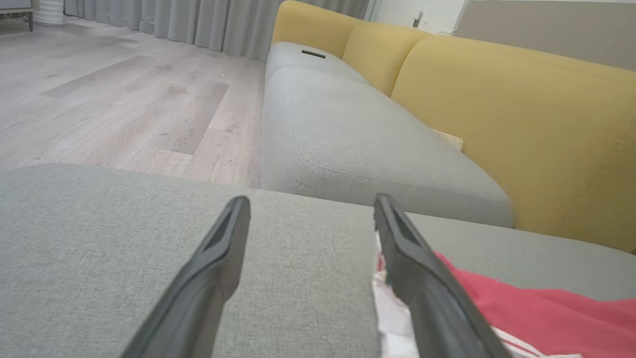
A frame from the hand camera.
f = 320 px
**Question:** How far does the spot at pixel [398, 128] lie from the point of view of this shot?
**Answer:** ~35.4 inches

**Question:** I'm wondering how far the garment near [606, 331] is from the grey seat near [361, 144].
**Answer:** ~20.1 inches

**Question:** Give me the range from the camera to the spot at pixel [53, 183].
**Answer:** ~12.6 inches

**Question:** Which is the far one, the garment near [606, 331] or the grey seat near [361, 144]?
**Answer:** The grey seat

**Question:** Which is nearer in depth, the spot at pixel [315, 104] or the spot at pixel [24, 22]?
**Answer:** The spot at pixel [315, 104]

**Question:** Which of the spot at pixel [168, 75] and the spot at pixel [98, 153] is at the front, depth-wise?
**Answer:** The spot at pixel [98, 153]

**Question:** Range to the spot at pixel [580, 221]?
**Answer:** ~27.4 inches

